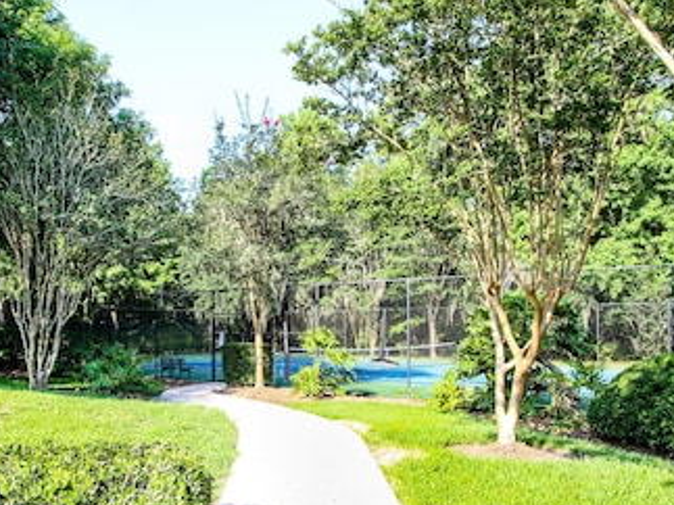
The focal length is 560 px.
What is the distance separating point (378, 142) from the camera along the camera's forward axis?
6.83 m

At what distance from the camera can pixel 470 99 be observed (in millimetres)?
6044

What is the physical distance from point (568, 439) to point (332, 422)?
10.7ft

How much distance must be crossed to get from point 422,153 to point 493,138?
754 millimetres

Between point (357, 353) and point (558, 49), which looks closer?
point (558, 49)

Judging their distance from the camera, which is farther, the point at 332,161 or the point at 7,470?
the point at 332,161

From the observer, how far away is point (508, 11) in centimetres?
556

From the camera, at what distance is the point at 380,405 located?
991cm

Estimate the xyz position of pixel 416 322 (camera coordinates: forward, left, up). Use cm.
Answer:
(1450, -203, -188)

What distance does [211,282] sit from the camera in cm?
1243

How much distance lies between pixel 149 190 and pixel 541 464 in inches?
341

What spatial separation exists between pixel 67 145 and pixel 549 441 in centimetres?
924

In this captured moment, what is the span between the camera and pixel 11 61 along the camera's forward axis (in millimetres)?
11321

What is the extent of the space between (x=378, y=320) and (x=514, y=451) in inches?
349

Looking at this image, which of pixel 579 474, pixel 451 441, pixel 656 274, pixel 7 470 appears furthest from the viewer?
pixel 656 274

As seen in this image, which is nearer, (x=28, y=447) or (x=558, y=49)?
(x=28, y=447)

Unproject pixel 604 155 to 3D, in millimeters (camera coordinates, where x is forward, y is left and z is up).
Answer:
(6022, -2716, 942)

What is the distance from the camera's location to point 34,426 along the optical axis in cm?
673

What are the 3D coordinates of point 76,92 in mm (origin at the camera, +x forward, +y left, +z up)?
(11246, 5067, 3009)

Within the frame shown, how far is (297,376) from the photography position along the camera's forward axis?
11279 millimetres

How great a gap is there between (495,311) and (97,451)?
14.4 ft

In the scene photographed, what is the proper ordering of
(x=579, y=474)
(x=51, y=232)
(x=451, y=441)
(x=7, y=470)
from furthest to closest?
(x=51, y=232) > (x=451, y=441) > (x=579, y=474) > (x=7, y=470)

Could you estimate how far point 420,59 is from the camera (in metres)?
5.98
